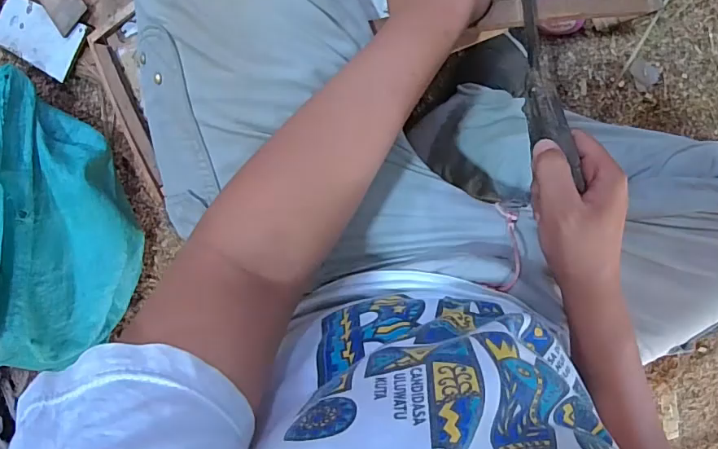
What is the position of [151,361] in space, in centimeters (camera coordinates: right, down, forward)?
(-9.0, 5.5, 19.3)

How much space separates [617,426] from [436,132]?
0.400 meters

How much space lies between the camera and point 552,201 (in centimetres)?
31.5

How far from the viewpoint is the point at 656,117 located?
65.0 centimetres

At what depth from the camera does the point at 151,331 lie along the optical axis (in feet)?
0.705

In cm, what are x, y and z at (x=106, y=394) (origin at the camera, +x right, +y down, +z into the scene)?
(-10.6, 6.5, 17.6)

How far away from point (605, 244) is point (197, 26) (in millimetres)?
328

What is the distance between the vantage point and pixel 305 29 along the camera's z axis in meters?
0.352

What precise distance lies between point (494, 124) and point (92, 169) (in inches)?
21.90

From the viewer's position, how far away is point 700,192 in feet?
1.405

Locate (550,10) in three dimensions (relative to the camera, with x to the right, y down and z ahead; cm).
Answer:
(15.9, -19.2, 38.8)

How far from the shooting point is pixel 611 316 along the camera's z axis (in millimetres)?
325

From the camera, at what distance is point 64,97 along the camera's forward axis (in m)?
0.703

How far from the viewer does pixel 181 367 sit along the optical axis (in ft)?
0.646

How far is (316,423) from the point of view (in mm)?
197
